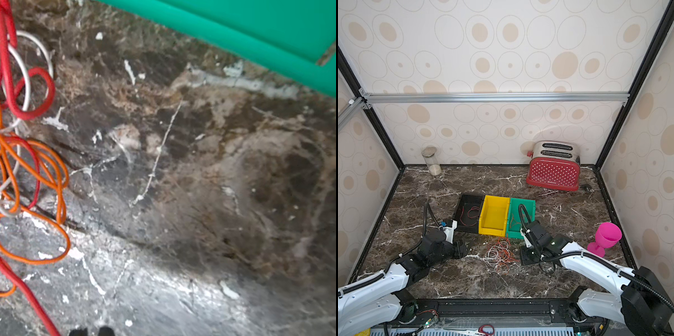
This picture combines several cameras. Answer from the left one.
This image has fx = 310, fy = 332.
Say which is nearer to the lens: the spot at pixel (59, 50) or the spot at pixel (291, 57).
=> spot at pixel (291, 57)
Measure the straight-line distance from the spot at pixel (235, 315) to the spot at pixel (41, 153). (Unit: inches) A rough figure will do. Leave out the unit.
=> 4
What depth does the camera see the spot at pixel (191, 145) at? (Unit: inches) A rough figure will do. Leave out the unit.
=> 5
What's the z-distance of the spot at pixel (131, 144) from the camera? (Unit: inches) A rough figure will do. Leave out the unit.
=> 6
